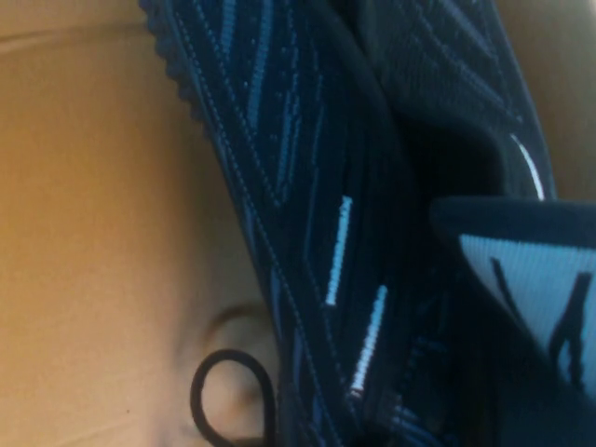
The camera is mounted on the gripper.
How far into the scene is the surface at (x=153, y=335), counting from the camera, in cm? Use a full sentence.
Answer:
The surface at (x=153, y=335) is at a depth of 23.3 cm.
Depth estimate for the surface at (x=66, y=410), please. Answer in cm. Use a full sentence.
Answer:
The estimated depth of the surface at (x=66, y=410) from the camera is 22.1 cm.
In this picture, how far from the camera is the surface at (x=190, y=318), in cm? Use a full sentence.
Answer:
The range from the camera to the surface at (x=190, y=318) is 23.8 cm.
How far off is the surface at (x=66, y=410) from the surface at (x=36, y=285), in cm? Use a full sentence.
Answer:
The actual distance between the surface at (x=36, y=285) and the surface at (x=66, y=410) is close to 5.0 cm.
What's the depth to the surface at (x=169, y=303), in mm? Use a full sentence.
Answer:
From the viewpoint of this photo, the surface at (x=169, y=303) is 237 mm away.
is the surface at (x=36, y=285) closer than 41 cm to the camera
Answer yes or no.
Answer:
Yes.
